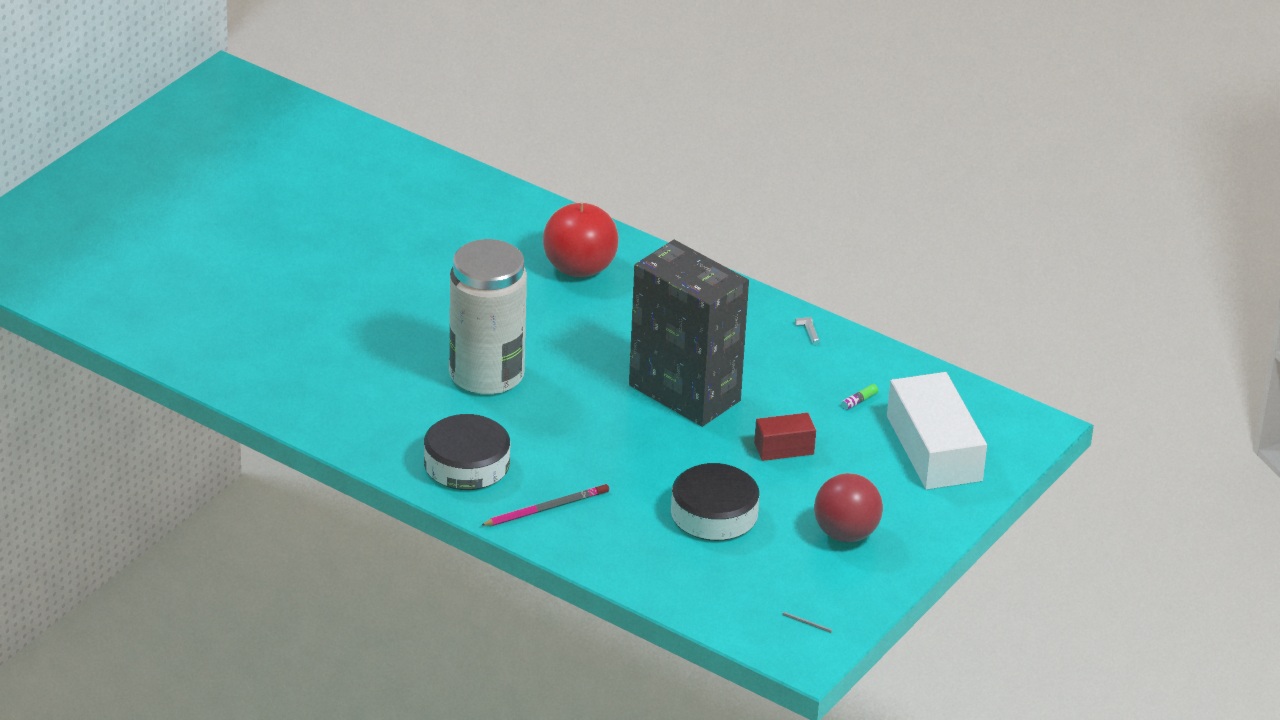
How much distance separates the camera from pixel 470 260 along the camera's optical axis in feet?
12.473

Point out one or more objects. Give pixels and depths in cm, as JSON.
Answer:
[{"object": "block", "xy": [785, 436], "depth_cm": 378.7}, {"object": "pencil", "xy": [547, 505], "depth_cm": 372.2}]

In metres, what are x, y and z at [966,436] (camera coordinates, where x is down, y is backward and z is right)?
(0.075, -3.766, 0.322)

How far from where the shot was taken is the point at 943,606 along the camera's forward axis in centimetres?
460.4

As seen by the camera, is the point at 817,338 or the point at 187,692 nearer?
the point at 817,338

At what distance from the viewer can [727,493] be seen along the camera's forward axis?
3702mm

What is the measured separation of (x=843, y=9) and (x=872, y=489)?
82.80 inches

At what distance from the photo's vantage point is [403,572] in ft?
15.146

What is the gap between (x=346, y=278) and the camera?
4.018 metres

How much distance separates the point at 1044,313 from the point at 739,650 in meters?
1.614

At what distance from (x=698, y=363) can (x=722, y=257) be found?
137.2 centimetres

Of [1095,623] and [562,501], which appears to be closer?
[562,501]

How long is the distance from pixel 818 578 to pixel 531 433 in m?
0.350

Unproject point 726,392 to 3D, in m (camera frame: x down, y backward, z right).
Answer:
(0.033, -3.846, 0.087)

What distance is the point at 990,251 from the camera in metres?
5.197

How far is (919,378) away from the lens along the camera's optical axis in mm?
3839

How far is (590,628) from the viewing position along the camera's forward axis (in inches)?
179.05

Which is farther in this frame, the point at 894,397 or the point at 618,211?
the point at 618,211
